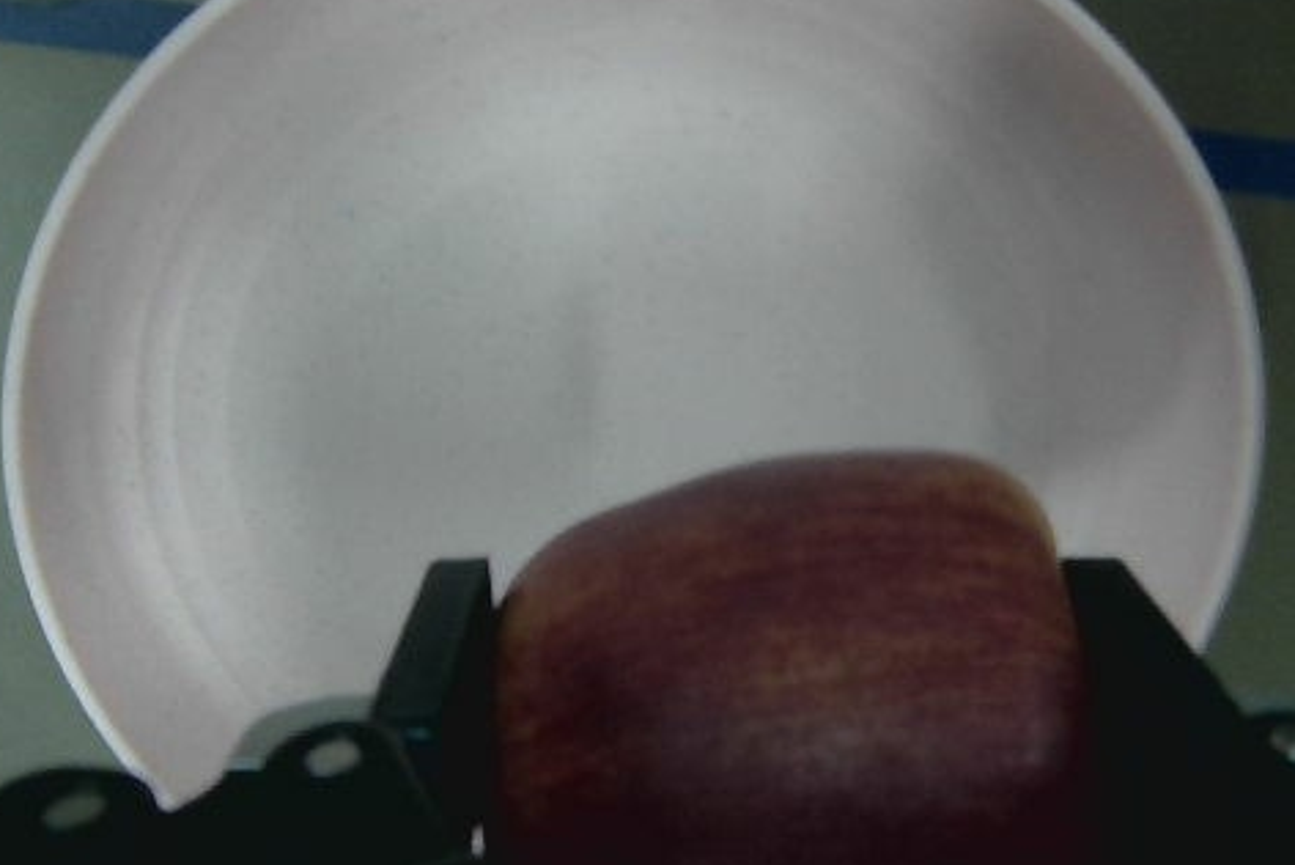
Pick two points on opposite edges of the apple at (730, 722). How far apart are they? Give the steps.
Physical size ≈ 5.8 cm
Edges: (497, 722), (1082, 722)
Size in pixels = 1082 − 497 = 585 px
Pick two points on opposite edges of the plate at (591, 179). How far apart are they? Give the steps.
Physical size ≈ 17.5 cm
Edges: (6, 384), (1215, 193)
Size in pixels = √((1215 − 6)² + (384 − 193)²) = 1224 px
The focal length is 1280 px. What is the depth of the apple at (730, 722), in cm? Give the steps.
Distance from the camera = focal length × physical size ÷ size in pixels = 1280 × 5.8 ÷ 585 = 12.7 cm
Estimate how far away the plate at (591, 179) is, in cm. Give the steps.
Distance from the camera = focal length × physical size ÷ size in pixels = 1280 × 17.5 ÷ 1224 = 18.3 cm
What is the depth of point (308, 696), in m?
0.213
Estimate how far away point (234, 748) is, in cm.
20.4
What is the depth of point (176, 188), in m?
0.186
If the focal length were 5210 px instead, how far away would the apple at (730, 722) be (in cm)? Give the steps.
Distance from the camera = focal length × physical size ÷ size in pixels = 5210 × 5.8 ÷ 585 = 51.7 cm
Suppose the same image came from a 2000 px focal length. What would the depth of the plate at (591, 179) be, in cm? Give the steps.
Distance from the camera = focal length × physical size ÷ size in pixels = 2000 × 17.5 ÷ 1224 = 28.6 cm
